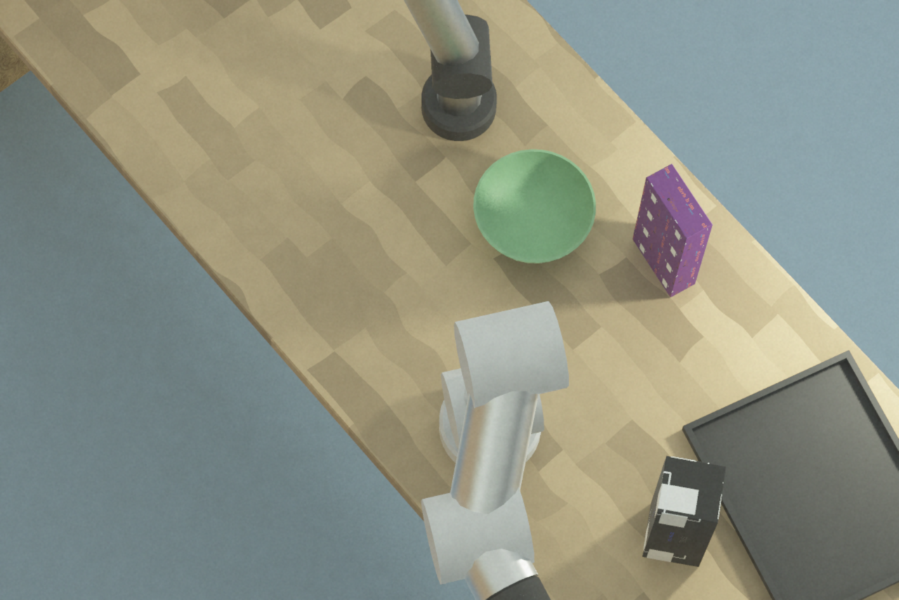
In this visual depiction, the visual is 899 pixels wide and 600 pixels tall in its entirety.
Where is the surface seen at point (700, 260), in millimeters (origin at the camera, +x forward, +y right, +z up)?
(2944, 297, 47)

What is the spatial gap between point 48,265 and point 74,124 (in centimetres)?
23.7

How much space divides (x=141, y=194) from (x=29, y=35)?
0.257m

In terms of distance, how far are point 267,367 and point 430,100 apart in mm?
817

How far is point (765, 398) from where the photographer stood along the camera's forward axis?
2.970 m

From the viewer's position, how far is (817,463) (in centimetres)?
294.3

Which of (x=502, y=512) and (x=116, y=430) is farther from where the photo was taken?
(x=116, y=430)

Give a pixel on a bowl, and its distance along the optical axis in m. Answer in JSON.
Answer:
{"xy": [534, 206], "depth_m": 3.052}

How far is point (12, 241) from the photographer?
382.7cm

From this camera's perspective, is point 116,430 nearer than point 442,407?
No

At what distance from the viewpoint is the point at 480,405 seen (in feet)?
8.378

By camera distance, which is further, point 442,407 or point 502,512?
point 442,407

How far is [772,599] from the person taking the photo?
9.461 feet

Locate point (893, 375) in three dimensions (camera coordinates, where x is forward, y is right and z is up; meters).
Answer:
(3.770, 0.672, -0.114)

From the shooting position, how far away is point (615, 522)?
2918 mm

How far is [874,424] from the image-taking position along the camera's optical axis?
2.961m

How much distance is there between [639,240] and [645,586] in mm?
423

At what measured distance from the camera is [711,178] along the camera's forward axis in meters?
3.879
